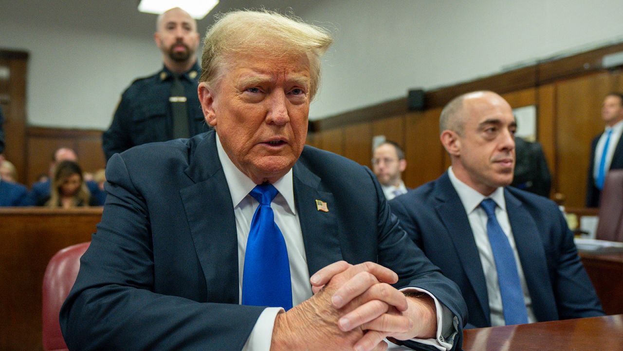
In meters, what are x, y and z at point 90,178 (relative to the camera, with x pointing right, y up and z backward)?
(-4.84, -0.07, -11.41)

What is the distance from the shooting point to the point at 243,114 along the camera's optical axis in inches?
51.4

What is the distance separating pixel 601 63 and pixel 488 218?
4854 mm

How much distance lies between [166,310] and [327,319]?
0.33 meters

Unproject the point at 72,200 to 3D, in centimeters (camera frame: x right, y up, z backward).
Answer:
(-228, -24, -495)

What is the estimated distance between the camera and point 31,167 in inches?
455

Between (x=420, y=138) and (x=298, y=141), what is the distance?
7669mm

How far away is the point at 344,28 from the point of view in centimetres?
1046

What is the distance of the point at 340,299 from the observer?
40.8 inches

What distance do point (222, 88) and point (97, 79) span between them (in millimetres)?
11795

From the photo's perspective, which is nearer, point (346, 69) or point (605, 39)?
point (605, 39)

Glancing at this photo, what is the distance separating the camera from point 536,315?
76.5 inches

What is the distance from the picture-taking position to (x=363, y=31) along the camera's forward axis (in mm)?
9914

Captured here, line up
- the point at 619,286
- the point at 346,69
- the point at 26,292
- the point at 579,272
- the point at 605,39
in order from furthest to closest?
the point at 346,69 > the point at 605,39 > the point at 26,292 > the point at 619,286 > the point at 579,272

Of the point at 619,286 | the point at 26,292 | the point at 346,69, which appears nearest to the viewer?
the point at 619,286

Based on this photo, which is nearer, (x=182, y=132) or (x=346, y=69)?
(x=182, y=132)

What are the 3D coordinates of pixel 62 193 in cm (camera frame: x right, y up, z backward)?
(-238, -17, -497)

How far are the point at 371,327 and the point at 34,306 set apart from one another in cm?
335

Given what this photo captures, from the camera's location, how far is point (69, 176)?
16.3 feet

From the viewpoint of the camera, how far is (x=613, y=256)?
252cm

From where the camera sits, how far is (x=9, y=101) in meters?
11.1

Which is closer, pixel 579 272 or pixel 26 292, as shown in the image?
pixel 579 272

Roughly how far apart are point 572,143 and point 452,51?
95.4 inches
